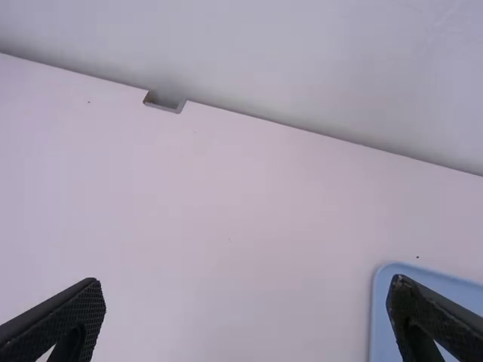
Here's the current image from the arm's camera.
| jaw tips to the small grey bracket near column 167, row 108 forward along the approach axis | 40.6 centimeters. |
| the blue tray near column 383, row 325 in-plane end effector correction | Right by 16.4 centimeters, down by 22.7 centimeters. |
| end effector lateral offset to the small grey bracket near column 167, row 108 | Left by 12.3 centimeters. |
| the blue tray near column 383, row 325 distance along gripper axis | 16.8 centimeters. |
